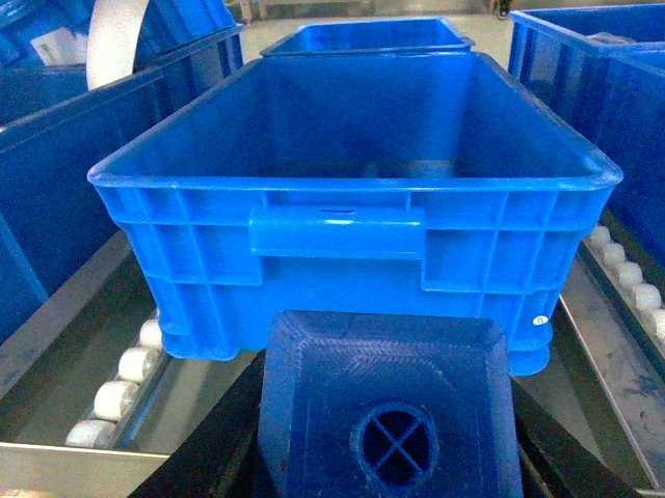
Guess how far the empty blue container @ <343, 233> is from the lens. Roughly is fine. 24 centimeters
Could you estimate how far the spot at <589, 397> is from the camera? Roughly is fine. 30 centimeters
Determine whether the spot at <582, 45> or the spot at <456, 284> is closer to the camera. the spot at <456, 284>
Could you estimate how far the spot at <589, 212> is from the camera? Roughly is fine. 24 centimeters
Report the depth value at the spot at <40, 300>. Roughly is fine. 41 centimeters
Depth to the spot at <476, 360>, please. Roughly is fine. 7 centimeters
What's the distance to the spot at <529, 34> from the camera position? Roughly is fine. 82 centimeters
